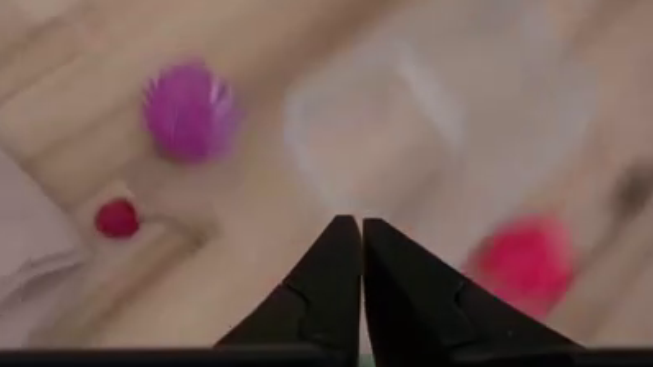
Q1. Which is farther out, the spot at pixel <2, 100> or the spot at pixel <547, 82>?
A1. the spot at pixel <547, 82>

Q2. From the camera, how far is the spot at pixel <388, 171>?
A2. 0.366 m

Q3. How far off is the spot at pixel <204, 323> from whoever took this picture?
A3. 0.322 m

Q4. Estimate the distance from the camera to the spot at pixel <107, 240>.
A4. 0.305 m

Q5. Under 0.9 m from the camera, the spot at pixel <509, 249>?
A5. yes

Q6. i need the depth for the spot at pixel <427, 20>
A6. 0.382 m

